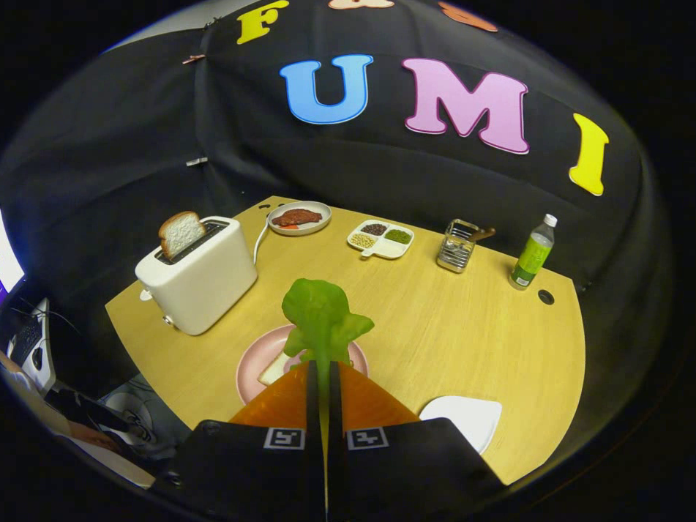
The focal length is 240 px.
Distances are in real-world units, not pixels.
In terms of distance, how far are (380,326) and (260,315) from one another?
8.85 inches

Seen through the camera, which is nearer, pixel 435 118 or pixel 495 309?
pixel 495 309

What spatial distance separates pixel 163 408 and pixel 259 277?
1.135 meters

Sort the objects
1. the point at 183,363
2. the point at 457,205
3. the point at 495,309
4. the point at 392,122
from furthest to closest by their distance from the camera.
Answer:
the point at 457,205, the point at 392,122, the point at 495,309, the point at 183,363

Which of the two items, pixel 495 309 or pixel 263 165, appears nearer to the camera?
pixel 495 309

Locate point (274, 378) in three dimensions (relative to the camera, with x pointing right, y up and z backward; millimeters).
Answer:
(-97, -184, -279)

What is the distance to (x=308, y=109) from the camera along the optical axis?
619 millimetres

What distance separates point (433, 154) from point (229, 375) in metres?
0.757

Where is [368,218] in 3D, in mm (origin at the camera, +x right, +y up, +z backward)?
(66, 153, -744)

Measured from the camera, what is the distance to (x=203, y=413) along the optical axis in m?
0.247

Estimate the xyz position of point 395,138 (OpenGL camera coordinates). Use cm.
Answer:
(14.3, 40.2, -59.6)

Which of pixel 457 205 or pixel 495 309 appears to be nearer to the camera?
pixel 495 309

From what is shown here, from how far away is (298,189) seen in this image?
0.871 meters

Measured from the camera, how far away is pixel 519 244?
619 millimetres

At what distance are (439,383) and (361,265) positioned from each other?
13.19 inches

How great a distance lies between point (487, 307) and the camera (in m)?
0.436

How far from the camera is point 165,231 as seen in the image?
1.027 ft

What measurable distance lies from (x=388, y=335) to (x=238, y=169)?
95.0cm

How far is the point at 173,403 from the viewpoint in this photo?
0.250m

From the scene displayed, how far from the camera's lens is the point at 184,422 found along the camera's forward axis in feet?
0.736

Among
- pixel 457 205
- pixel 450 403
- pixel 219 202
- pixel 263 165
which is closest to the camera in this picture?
pixel 450 403

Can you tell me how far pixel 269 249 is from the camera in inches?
23.74

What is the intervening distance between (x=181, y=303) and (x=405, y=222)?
2.239 ft
